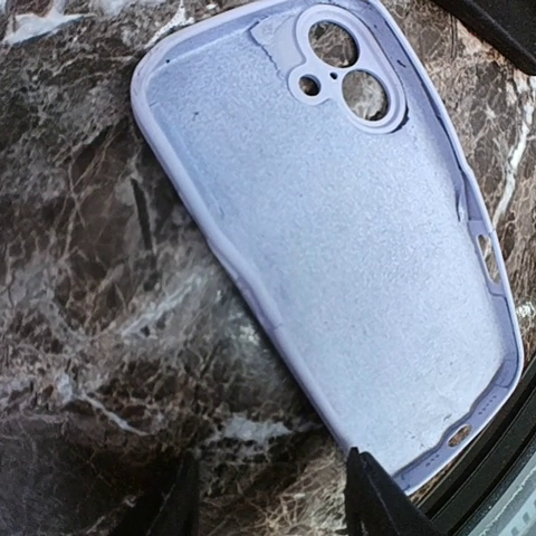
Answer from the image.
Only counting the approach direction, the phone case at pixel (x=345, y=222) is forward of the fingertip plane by 0.032 m.
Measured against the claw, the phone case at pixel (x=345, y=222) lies right.
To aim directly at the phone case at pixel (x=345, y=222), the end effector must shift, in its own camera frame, up.
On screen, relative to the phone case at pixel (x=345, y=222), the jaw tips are lower.
